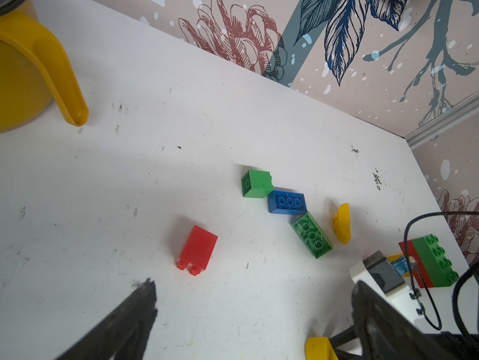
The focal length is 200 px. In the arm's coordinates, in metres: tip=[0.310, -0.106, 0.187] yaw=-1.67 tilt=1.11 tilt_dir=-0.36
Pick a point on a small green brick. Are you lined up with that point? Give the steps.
Small green brick: pixel (442, 274)
Where the gripper would land, going straight down: (181, 306)
Error right in the picture ≈ 0.326 m
Error up in the picture ≈ 0.036 m
Picture right, in the arm's axes = (cos(yaw), sin(yaw)) = (cos(-1.67), sin(-1.67)) = (-0.099, -0.995)
Picture up, in the arm's axes = (-sin(yaw), cos(yaw)) = (0.995, -0.099)
Move = error right × picture right + error up × picture up = 0.326 × (-0.099, -0.995) + 0.036 × (0.995, -0.099) = (0.004, -0.328) m
New position = tip + move = (0.310, -0.106) + (0.004, -0.328) = (0.314, -0.434) m
Length of the move = √(0.004² + (-0.328)²) = 0.328 m
Lined up (within 0.02 m)? 0.328 ≥ 0.02, so no
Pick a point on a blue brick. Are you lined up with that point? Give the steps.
Blue brick: pixel (286, 203)
Where the gripper would land, going straight down: (181, 306)
Error right in the picture ≈ 0.140 m
Error up in the picture ≈ 0.138 m
Picture right, in the arm's axes = (cos(yaw), sin(yaw)) = (cos(-1.67), sin(-1.67)) = (-0.099, -0.995)
Picture up, in the arm's axes = (-sin(yaw), cos(yaw)) = (0.995, -0.099)
Move = error right × picture right + error up × picture up = 0.140 × (-0.099, -0.995) + 0.138 × (0.995, -0.099) = (0.123, -0.153) m
New position = tip + move = (0.310, -0.106) + (0.123, -0.153) = (0.433, -0.259) m
Length of the move = √(0.123² + (-0.153)²) = 0.196 m
Lined up (within 0.02 m)? 0.196 ≥ 0.02, so no
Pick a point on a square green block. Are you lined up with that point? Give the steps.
Square green block: pixel (256, 185)
Where the gripper would land, going straight down: (181, 306)
Error right in the picture ≈ 0.078 m
Error up in the picture ≈ 0.147 m
Picture right, in the arm's axes = (cos(yaw), sin(yaw)) = (cos(-1.67), sin(-1.67)) = (-0.099, -0.995)
Picture up, in the arm's axes = (-sin(yaw), cos(yaw)) = (0.995, -0.099)
Move = error right × picture right + error up × picture up = 0.078 × (-0.099, -0.995) + 0.147 × (0.995, -0.099) = (0.139, -0.092) m
New position = tip + move = (0.310, -0.106) + (0.139, -0.092) = (0.449, -0.198) m
Length of the move = √(0.139² + (-0.092)²) = 0.167 m
Lined up (within 0.02 m)? 0.167 ≥ 0.02, so no
